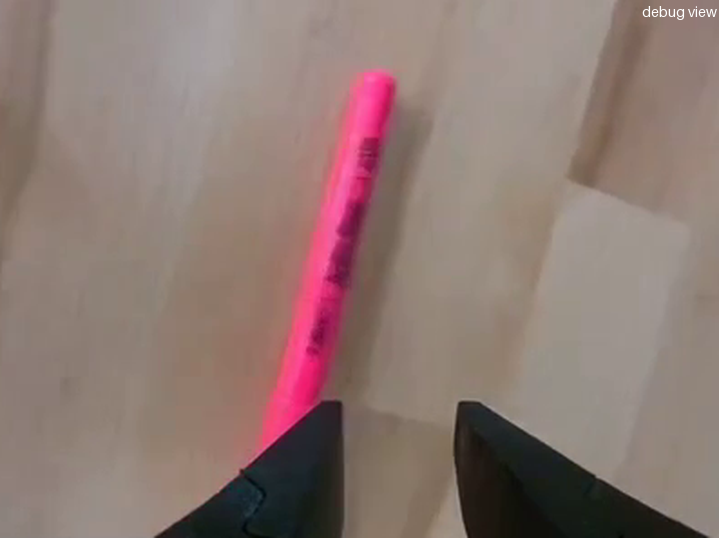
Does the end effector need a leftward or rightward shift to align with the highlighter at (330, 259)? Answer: Hmm, left.
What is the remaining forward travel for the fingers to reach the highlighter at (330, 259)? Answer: Looks like 38 mm.
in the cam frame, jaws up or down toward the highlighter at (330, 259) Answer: Shift up, then it points at the highlighter at (330, 259).
